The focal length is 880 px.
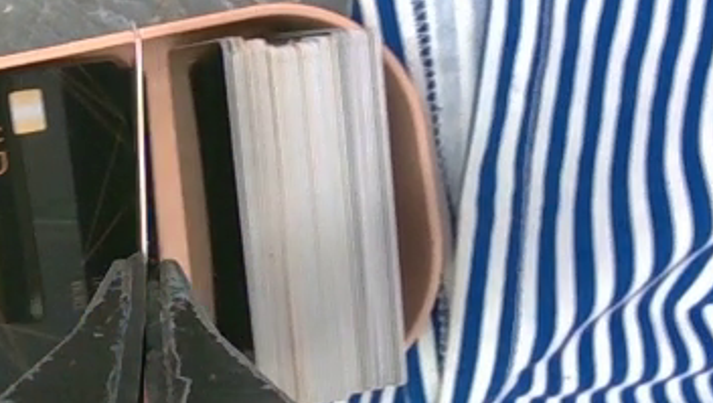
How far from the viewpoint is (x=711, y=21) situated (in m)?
0.258

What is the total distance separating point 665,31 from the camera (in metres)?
0.255

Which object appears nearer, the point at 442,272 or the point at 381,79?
the point at 381,79

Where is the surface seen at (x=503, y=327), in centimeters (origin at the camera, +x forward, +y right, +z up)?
(24.6, 3.7, -3.3)

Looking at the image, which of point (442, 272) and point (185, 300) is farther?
point (442, 272)

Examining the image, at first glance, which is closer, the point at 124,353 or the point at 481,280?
the point at 124,353

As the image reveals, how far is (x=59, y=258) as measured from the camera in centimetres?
22.0

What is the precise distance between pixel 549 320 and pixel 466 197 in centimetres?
4.0

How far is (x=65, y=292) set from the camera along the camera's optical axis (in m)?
0.222

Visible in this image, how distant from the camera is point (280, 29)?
22.5cm

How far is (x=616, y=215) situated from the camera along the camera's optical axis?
0.829 feet

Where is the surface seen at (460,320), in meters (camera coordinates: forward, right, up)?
(0.245, 0.026, -0.032)

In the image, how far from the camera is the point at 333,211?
0.206m

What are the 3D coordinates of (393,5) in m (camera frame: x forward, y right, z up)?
(0.237, 0.009, 0.052)

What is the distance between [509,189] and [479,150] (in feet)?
0.044

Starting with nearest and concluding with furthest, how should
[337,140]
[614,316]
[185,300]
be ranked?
[185,300] < [337,140] < [614,316]

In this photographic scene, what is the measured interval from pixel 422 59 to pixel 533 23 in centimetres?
2.9

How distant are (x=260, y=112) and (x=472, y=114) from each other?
0.219 feet

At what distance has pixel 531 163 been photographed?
24.7 centimetres

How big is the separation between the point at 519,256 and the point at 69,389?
17.6 centimetres

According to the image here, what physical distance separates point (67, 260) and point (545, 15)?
14.0 centimetres

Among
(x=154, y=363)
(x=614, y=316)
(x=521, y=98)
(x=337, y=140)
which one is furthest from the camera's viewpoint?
(x=614, y=316)

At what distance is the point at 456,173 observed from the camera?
24.5 centimetres
